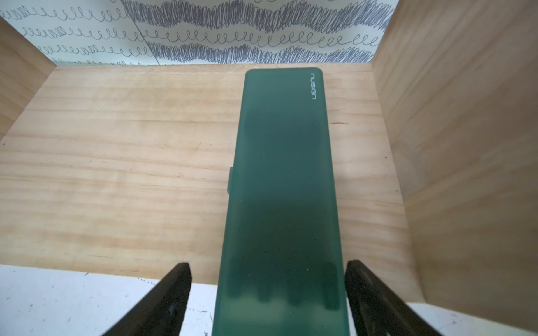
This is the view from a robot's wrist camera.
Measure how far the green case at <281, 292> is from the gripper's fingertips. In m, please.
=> Roughly 0.018 meters.
